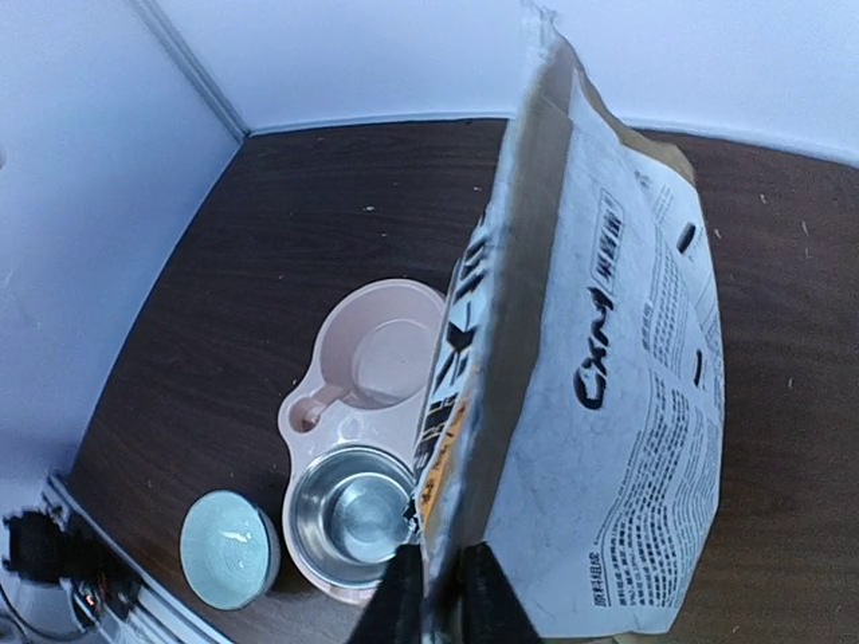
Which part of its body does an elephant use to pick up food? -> Its trunk
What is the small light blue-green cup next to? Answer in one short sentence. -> It is next to the pink double-bowl tray, beside the metal bowl.
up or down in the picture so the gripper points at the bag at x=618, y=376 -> Up.
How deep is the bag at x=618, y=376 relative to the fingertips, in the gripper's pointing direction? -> 6 cm.
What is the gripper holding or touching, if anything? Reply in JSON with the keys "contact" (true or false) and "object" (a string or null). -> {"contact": true, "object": "large paper-like bag with printed text"}
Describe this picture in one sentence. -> A dark gripper holds up a large printed bag over a dark wood-look surface with white walls, where a pink pet-style feeding tray with a metal bowl sits beside a small light blue-green cup.
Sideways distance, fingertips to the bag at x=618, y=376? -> 6 cm to the right.
